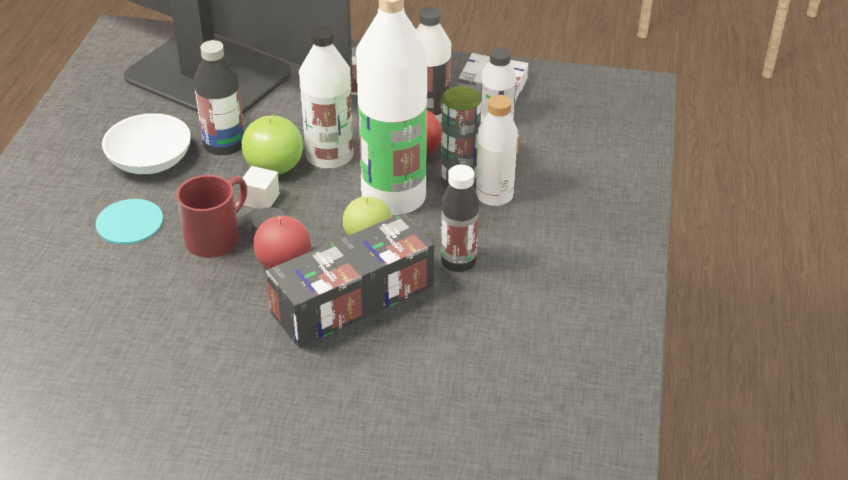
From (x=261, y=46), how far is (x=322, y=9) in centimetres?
15.2

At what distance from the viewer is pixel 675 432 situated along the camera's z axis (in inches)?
96.08

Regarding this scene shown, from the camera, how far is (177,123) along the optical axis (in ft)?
5.68

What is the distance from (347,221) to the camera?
1.56 m

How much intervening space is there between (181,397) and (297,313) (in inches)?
6.43

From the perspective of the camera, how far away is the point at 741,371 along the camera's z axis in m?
2.56

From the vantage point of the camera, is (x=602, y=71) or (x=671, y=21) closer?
(x=602, y=71)

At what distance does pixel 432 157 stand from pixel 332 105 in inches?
6.89

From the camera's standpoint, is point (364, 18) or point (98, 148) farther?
point (364, 18)

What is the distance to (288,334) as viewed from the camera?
1464mm

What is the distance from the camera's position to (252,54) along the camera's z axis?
1.90 metres

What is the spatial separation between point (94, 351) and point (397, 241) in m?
0.39

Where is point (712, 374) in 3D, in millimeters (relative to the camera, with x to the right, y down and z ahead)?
(609, 284, 2557)

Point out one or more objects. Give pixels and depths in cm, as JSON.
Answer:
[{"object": "box", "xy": [350, 279], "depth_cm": 143.4}, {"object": "mug", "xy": [212, 223], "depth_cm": 153.1}]

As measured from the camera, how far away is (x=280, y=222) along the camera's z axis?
1.51m

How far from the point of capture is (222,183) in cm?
156.6

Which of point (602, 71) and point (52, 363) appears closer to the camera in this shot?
point (52, 363)

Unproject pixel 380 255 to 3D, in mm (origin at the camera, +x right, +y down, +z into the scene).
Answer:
(-53, 19, 1465)
